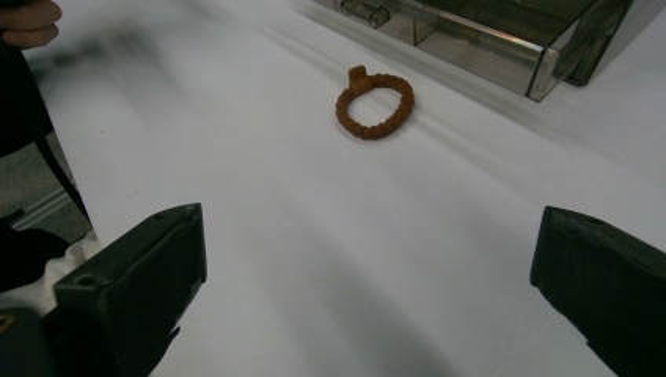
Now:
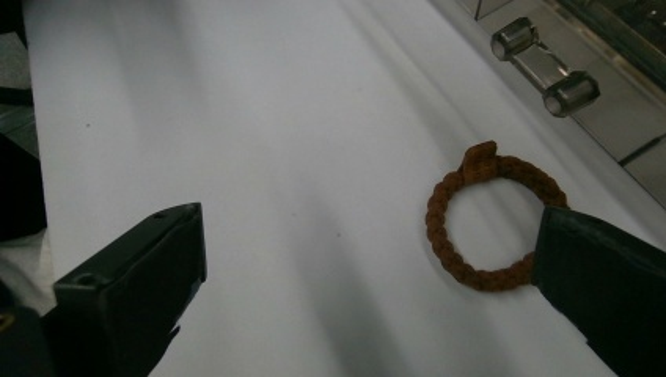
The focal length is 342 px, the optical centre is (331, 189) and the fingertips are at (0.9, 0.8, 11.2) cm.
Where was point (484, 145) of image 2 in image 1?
[357, 68]
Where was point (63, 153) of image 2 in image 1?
[85, 151]
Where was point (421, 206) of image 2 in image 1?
[333, 113]
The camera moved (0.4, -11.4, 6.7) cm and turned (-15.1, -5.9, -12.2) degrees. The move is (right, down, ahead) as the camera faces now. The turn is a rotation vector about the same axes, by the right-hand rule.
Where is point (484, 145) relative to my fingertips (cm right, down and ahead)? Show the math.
Match in image 1: (357, 68)
Lens distortion: small
Corrected for the turn = (357, 68) rotated by (15.1, 5.9, 12.2) degrees = (439, -35)
Disparity in y = -35 - 145 = -180 px
Pixels from centre = -35 - 189 = -224 px
Depth = (focal length * move down - pixels from centre * move ahead) / disparity = (342 * (-11.4) - (-224) * 6.7) / (-180) = (-3898.8 - (-1500.8)) / (-180) = -2398 / (-180) = 13.3 cm
Right of the camera = (x - centre x) * depth / focal length = (484 - 331) * 13.3 / 342 = 6.0 cm
Down from the camera = (y - centre y) * depth / focal length = (145 - 189) * 13.3 / 342 = -1.7 cm
From the fingertips = (right, down, depth) - fingertips = (6.0, -1.7, 13.3) - (0.9, 0.8, 11.2) = (5.1, -2.5, 2.1) cm
If I closed now, would that point be between the fingertips? no
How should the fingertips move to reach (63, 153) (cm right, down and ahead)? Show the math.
Match in image 1: (85, 151)
Lens distortion: small
Corrected for the turn = (85, 151) rotated by (15.1, 5.9, 12.2) degrees = (140, 11)
Disparity in y = 11 - 153 = -142 px
Pixels from centre = 11 - 189 = -178 px
Depth = (focal length * move down - pixels from centre * move ahead) / disparity = (342 * (-11.4) - (-178) * 6.7) / (-142) = (-3898.8 - (-1192.6)) / (-142) = -2706.2 / (-142) = 19.1 cm
Right of the camera: about -15.1 cm
Down from the camera: about -2.1 cm
From the fingertips = (right, down, depth) - fingertips = (-15.1, -2.1, 19.1) - (0.9, 0.8, 11.2) = (-16.0, -2.9, 7.9) cm
If I closed now, would that point be between the fingertips? no
